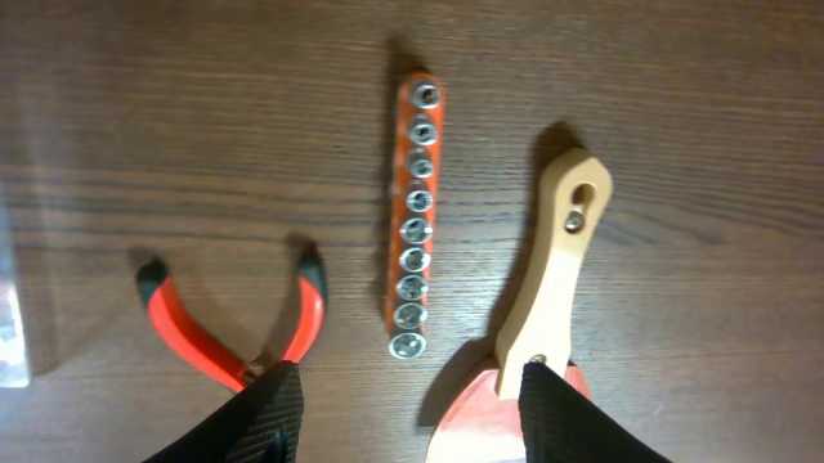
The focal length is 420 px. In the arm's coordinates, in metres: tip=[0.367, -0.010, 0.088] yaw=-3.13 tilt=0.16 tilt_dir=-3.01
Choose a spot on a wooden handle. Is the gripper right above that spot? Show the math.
Wooden handle: at (576, 180)
Spot straight below the gripper: (374, 220)
Gap right in the image ~ 0.081 m
Gap up in the image ~ 0.020 m
Image right, in the arm's axes = (cos(yaw), sin(yaw)) = (cos(-3.13), sin(-3.13)) = (-1.000, -0.012)
Image up, in the arm's axes = (-sin(yaw), cos(yaw)) = (0.012, -1.000)
Move = gap right * image right + gap up * image up = 0.081 * (-1.000, -0.012) + 0.020 * (0.012, -1.000) = (-0.081, -0.021) m
Target = tip + move = (0.367, -0.010) + (-0.081, -0.021) = (0.286, -0.031) m
Length of the move = sqrt((-0.081)**2 + (-0.021)**2) = 0.084 m
Lined up (within 0.02 m)? 0.084 >= 0.02, so no
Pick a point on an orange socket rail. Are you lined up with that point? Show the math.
Orange socket rail: at (421, 95)
Spot straight below the gripper: (374, 220)
Gap right in the image ~ 0.018 m
Gap up in the image ~ 0.054 m
Image right, in the arm's axes = (cos(yaw), sin(yaw)) = (cos(-3.13), sin(-3.13)) = (-1.000, -0.012)
Image up, in the arm's axes = (-sin(yaw), cos(yaw)) = (0.012, -1.000)
Move = gap right * image right + gap up * image up = 0.018 * (-1.000, -0.012) + 0.054 * (0.012, -1.000) = (-0.017, -0.054) m
Target = tip + move = (0.367, -0.010) + (-0.017, -0.054) = (0.350, -0.064) m
Length of the move = sqrt((-0.017)**2 + (-0.054)**2) = 0.057 m
Lined up (within 0.02 m)? 0.057 >= 0.02, so no
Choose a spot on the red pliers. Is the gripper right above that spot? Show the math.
Red pliers: at (182, 333)
Spot straight below the gripper: (374, 220)
Gap right in the image ~ -0.087 m
Gap up in the image ~ -0.045 m
Image right, in the arm's axes = (cos(yaw), sin(yaw)) = (cos(-3.13), sin(-3.13)) = (-1.000, -0.012)
Image up, in the arm's axes = (-sin(yaw), cos(yaw)) = (0.012, -1.000)
Move = gap right * image right + gap up * image up = -0.087 * (-1.000, -0.012) + (-0.045) * (0.012, -1.000) = (0.086, 0.046) m
Target = tip + move = (0.367, -0.010) + (0.086, 0.046) = (0.453, 0.036) m
Length of the move = sqrt(0.086**2 + 0.046**2) = 0.098 m
Lined up (within 0.02 m)? 0.098 >= 0.02, so no
